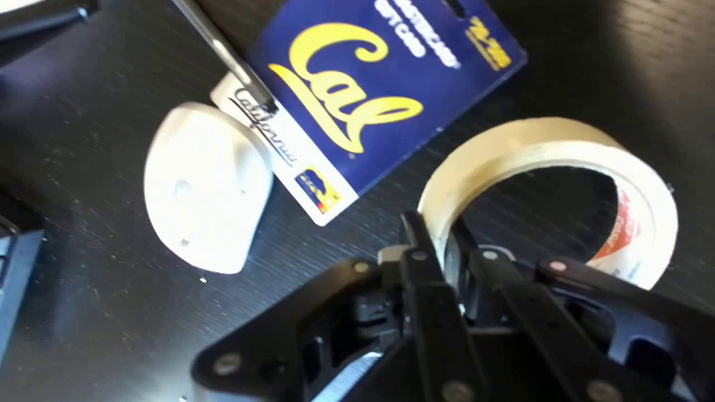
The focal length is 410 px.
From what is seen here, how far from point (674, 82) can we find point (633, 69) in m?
0.017

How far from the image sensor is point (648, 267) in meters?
0.156

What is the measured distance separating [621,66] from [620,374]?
0.148 meters

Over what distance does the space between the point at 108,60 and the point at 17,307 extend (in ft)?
0.655

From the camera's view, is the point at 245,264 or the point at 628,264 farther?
the point at 245,264

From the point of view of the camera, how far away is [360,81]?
20.1 cm

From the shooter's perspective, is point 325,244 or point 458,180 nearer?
point 458,180

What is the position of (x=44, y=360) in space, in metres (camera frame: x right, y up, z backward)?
(-0.260, -0.131, -0.337)

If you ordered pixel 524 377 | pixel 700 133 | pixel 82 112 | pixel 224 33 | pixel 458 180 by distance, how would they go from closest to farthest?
pixel 524 377 → pixel 458 180 → pixel 700 133 → pixel 224 33 → pixel 82 112

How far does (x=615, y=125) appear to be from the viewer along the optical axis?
180 millimetres

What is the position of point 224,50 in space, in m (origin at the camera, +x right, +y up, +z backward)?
(-0.069, 0.076, -0.206)

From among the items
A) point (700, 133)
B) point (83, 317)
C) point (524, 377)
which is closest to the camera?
point (524, 377)

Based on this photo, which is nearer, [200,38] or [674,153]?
[674,153]

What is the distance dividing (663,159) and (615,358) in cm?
11.8

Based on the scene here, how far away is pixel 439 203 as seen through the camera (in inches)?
6.09

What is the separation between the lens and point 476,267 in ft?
0.418

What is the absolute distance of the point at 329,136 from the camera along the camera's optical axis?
21.4 centimetres

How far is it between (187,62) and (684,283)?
274 millimetres

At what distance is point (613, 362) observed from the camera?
2.99 inches

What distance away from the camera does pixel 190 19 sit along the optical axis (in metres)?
0.208

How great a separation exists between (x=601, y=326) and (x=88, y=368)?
1.205 feet

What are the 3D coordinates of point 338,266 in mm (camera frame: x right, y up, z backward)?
(-7, -20, -124)

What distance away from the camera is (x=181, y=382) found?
78 mm
